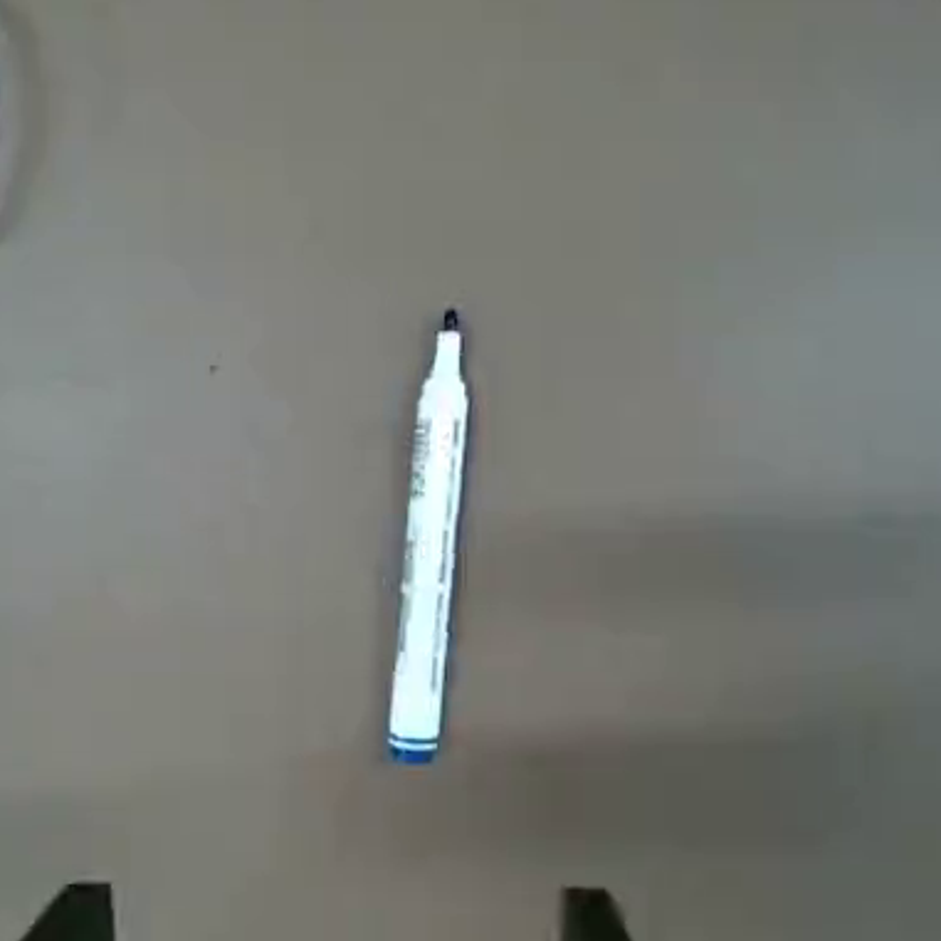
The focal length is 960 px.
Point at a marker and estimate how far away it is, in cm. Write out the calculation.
Location: (445, 401)
Opposite edges: (411, 763), (451, 310)
Size in pixels = sqrt((451 - 411)^2 + (763 - 310)^2) = 455 px
Actual size: about 14.0 cm
Depth = focal length * actual size / size in pixels = 960 * 14.0 / 455 = 29.5 cm
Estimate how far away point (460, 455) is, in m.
0.293
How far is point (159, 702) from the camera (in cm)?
30.7
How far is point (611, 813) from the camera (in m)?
0.307
